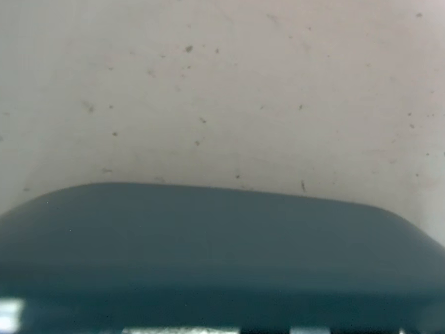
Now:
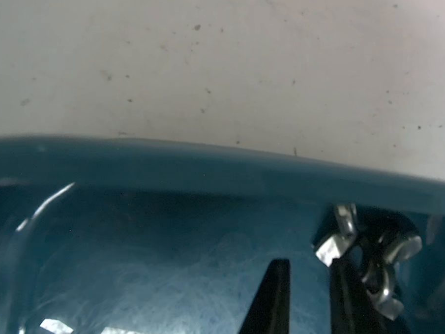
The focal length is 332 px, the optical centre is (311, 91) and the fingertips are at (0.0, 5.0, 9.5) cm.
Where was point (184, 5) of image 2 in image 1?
[173, 24]
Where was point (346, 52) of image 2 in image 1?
[362, 70]
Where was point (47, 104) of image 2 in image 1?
[22, 141]
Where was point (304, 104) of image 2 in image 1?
[313, 131]
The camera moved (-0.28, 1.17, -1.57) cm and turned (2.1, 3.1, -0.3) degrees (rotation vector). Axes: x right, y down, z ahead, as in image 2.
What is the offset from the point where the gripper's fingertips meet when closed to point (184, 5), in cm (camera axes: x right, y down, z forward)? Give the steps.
Match in image 1: (173, 24)
Lens distortion: small
With the camera's turn undone = (173, 24) rotated by (-2.1, -3.1, 0.3) degrees = (153, 34)
Parallax in x = 153 - 184 = -31 px
Pixels from centre = 153 - 311 = -158 px
Depth = (focal length * move right - pixels from centre * move ahead) / parallax = (332 * (-0.28) - (-158) * (-1.57)) / (-31) = (-92.96 - 248.06) / (-31) = -341.02 / (-31) = 11.0 cm
Right of the camera = (x - centre x) * depth / focal length = (184 - 311) * 11.0 / 332 = -4.2 cm
Down from the camera = (y - centre y) * depth / focal length = (5 - 91) * 11.0 / 332 = -2.8 cm
From the fingertips = (right, down, depth) - fingertips = (-4.2, -2.8, 11.0) - (0.0, 5.0, 9.5) = (-4.2, -7.8, 1.5) cm
Between the fingers? no
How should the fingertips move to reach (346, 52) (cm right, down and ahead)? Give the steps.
Match in image 1: (362, 70)
Lens distortion: small
With the camera's turn undone = (362, 70) rotated by (-2.1, -3.1, 0.3) degrees = (344, 83)
Parallax in y = 83 - 52 = 31 px
Pixels from centre = 83 - 91 = -8 px
Depth = (focal length * move down - pixels from centre * move ahead) / parallax = (332 * 1.17 - (-8) * (-1.57)) / 31 = (388.44 - 12.56) / 31 = 375.88 / 31 = 12.1 cm
Right of the camera = (x - centre x) * depth / focal length = (346 - 311) * 12.1 / 332 = 1.3 cm
Down from the camera = (y - centre y) * depth / focal length = (52 - 91) * 12.1 / 332 = -1.4 cm
From the fingertips = (right, down, depth) - fingertips = (1.3, -1.4, 12.1) - (0.0, 5.0, 9.5) = (1.3, -6.4, 2.6) cm
Between the fingers? no
